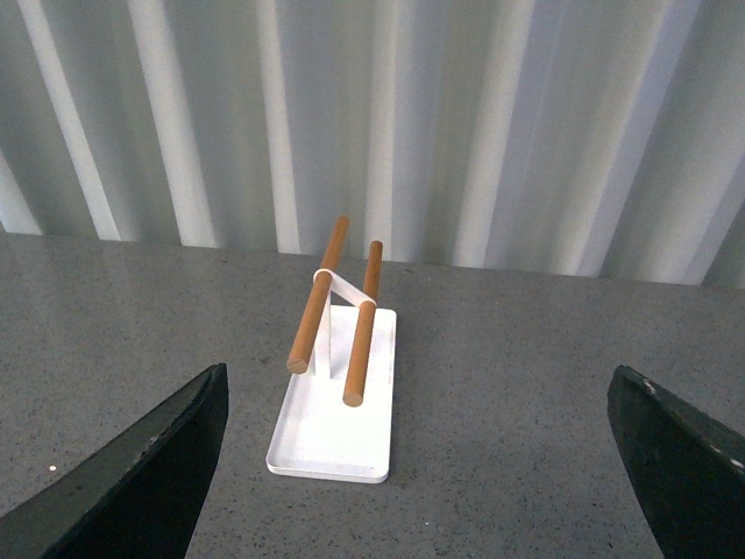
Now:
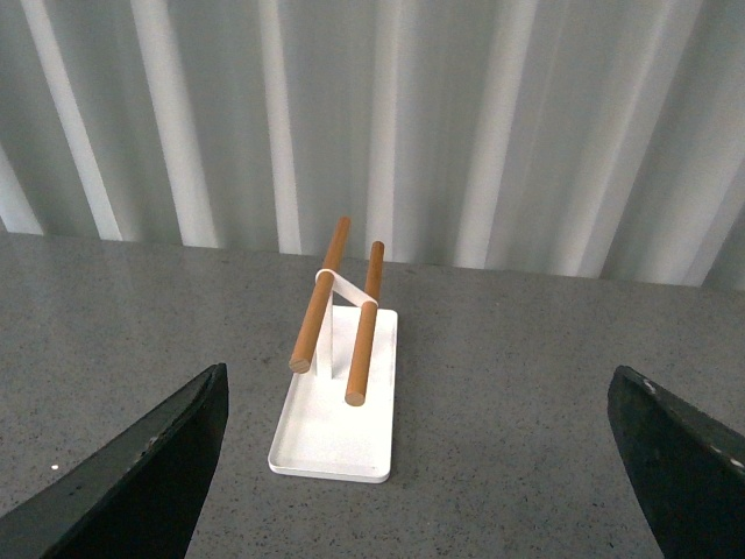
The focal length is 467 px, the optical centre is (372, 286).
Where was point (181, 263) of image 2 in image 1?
[179, 263]
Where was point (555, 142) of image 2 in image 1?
[554, 141]
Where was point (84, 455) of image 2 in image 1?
[82, 456]
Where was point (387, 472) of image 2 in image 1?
[385, 472]
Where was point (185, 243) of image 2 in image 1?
[184, 243]
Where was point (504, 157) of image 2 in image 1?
[503, 156]
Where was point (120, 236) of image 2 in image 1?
[118, 237]
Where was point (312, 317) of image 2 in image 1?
[310, 317]
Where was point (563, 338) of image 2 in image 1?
[563, 337]
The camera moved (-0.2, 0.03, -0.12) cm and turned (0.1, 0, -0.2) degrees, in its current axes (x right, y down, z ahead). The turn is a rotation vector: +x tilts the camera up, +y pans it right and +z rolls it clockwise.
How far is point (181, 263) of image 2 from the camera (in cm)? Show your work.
Same point in image 1: (179, 263)
Lens distortion: small
With the camera's turn undone = (179, 263) rotated by (-0.1, 0, 0.2) degrees = (179, 263)
Shift in x = 179 - 181 = -2 px, too small to triangulate
Estimated depth ≈ 69.5 cm
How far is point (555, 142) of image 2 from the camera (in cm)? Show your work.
Same point in image 1: (554, 141)
Lens distortion: small
With the camera's turn undone = (554, 141) rotated by (-0.1, 0, 0.2) degrees = (554, 143)
Shift in x = 554 - 555 = -1 px, too small to triangulate
Estimated depth ≈ 63.8 cm
